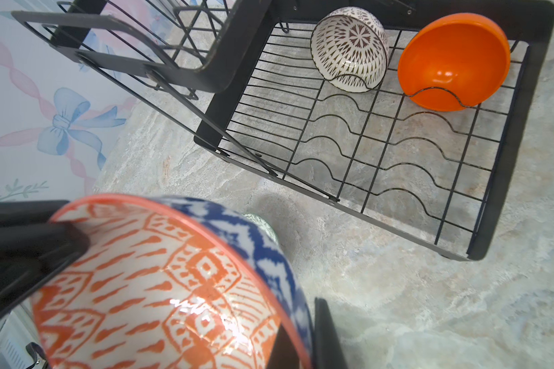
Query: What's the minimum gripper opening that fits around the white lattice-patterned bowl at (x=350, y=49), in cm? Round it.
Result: 11 centimeters
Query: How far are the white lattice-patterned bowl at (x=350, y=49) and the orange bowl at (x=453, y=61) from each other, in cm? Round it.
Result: 14 centimeters
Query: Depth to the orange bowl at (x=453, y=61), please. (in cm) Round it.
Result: 28 centimeters
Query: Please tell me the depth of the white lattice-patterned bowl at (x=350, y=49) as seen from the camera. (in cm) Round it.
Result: 34 centimeters
